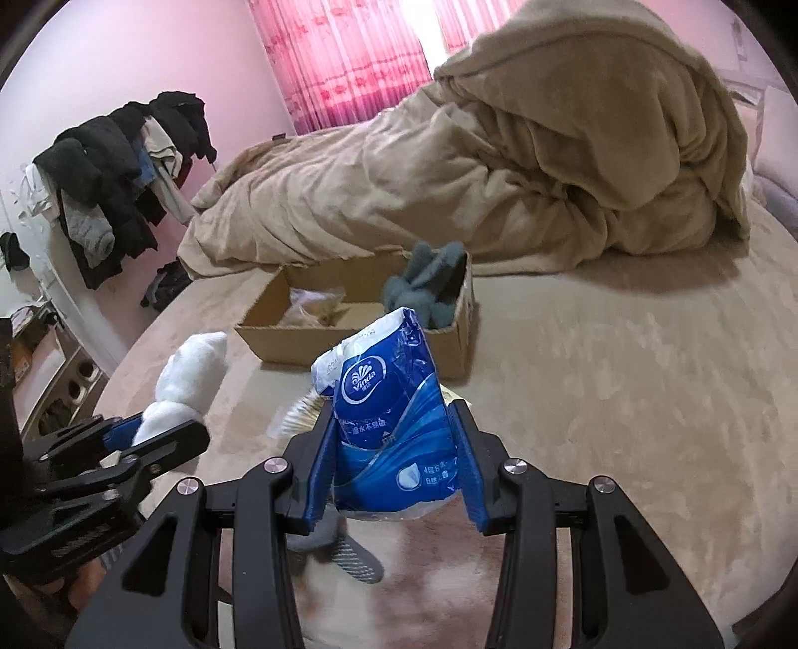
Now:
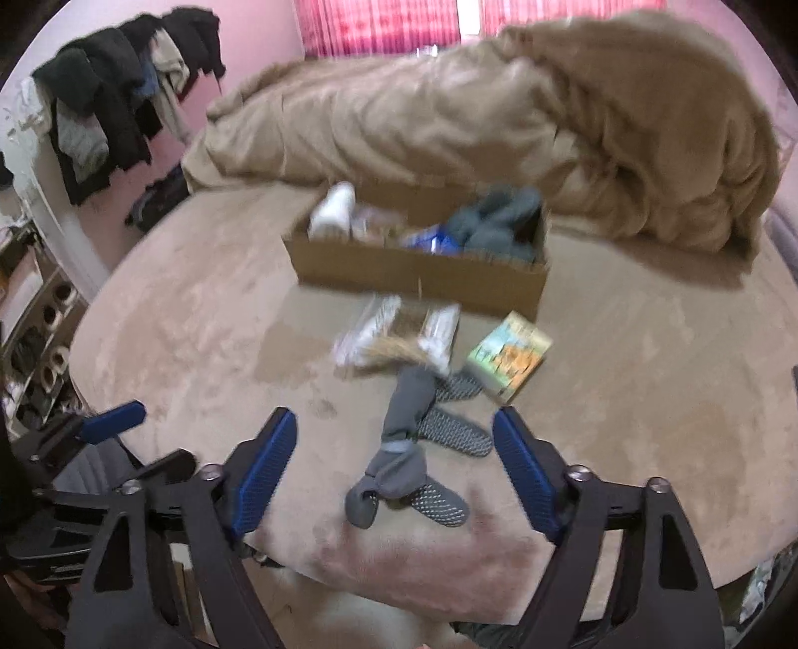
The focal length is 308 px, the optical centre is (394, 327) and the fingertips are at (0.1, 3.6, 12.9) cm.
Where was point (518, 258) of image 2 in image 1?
[438, 318]
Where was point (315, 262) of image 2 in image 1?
[267, 347]
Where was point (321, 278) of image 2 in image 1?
[275, 360]
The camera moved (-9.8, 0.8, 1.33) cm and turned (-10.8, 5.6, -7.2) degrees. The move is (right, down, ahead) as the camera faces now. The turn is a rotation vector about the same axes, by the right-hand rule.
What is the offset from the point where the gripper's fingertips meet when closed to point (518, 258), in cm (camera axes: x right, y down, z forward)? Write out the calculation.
In image 1: (438, 318)
Lens distortion: too large to triangulate
Estimated depth ≈ 28.6 cm
Right of the camera ≈ 12.4 cm
Down from the camera ≈ -6.9 cm
Offset = (right, down, depth) − fingertips = (12.4, -6.9, 28.6) − (0.1, 3.6, 12.9) = (12.3, -10.5, 15.7) cm
Would closing now pinch that exact spot? no
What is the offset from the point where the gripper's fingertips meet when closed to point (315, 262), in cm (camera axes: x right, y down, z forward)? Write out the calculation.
In image 1: (267, 347)
Lens distortion: too large to triangulate
Estimated depth ≈ 30.1 cm
Right of the camera ≈ -8.0 cm
Down from the camera ≈ -6.6 cm
Offset = (right, down, depth) − fingertips = (-8.0, -6.6, 30.1) − (0.1, 3.6, 12.9) = (-8.1, -10.2, 17.2) cm
Would closing now pinch that exact spot? no
